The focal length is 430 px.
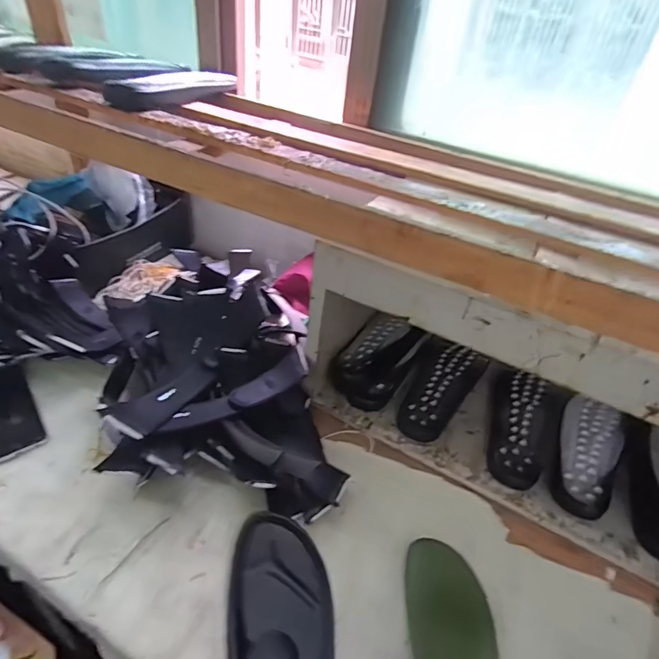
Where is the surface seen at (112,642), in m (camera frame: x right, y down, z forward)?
(-0.211, 0.304, 0.419)

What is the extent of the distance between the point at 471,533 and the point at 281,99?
1.162 metres

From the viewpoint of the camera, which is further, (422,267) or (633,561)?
(633,561)

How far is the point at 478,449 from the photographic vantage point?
2.023 ft

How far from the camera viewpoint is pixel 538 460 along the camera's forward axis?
59.2 centimetres

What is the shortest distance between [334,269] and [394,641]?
394 millimetres

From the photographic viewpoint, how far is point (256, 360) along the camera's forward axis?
0.624 meters

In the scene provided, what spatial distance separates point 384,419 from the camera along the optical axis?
633mm

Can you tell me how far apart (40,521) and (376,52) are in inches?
30.68

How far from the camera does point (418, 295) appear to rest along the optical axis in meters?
0.463

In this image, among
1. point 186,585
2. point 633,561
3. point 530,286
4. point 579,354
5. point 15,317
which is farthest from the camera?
point 15,317

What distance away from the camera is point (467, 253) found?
388 mm

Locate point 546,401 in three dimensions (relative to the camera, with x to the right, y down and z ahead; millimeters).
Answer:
(342, 113, 678)

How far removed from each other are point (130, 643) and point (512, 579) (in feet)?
1.327

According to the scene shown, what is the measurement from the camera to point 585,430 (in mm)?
640

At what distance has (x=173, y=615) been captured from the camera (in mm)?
438

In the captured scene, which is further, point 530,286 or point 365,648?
point 365,648

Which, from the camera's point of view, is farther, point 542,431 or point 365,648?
point 542,431

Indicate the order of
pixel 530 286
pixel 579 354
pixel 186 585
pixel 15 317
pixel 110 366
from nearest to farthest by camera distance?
pixel 530 286
pixel 579 354
pixel 186 585
pixel 15 317
pixel 110 366

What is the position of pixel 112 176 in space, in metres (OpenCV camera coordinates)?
(-0.415, -0.291, 0.824)

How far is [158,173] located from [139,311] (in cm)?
20.2

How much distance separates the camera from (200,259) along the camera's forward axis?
0.934 metres

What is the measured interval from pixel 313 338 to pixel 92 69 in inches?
20.51
